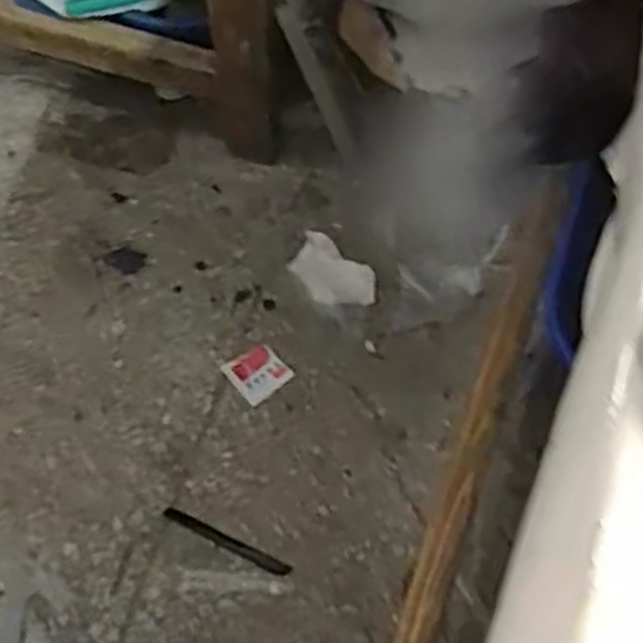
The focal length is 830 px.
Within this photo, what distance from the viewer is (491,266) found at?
1040 mm

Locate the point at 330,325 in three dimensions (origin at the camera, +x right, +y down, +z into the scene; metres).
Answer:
(0.011, 0.005, 1.026)

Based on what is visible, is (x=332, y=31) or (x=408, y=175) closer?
(x=332, y=31)

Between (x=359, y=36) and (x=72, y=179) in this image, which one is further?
(x=72, y=179)

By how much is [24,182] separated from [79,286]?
18.5 cm

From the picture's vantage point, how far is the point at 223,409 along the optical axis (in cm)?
98.3

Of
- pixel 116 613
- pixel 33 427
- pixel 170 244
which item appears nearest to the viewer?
pixel 116 613

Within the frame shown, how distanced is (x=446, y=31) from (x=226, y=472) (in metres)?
0.565

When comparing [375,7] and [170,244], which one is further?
[170,244]

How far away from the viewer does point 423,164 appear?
1.046 metres

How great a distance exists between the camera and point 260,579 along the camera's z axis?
35.30 inches

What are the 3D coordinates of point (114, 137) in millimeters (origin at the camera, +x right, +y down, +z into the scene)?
(-288, -256, 1154)

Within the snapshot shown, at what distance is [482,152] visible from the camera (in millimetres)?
1022

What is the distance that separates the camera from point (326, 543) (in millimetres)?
913

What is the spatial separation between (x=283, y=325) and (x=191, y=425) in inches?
6.61

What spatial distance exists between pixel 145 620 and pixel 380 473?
30.0cm

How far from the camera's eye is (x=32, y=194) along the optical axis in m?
1.100

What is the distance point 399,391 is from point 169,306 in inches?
12.02

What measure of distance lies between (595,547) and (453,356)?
29.73 inches

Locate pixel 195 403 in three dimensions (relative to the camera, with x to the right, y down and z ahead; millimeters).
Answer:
(-150, 98, 984)

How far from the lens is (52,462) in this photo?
3.105ft

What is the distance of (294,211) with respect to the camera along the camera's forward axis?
110.1cm

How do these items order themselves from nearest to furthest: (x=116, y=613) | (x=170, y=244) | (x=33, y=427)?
(x=116, y=613)
(x=33, y=427)
(x=170, y=244)
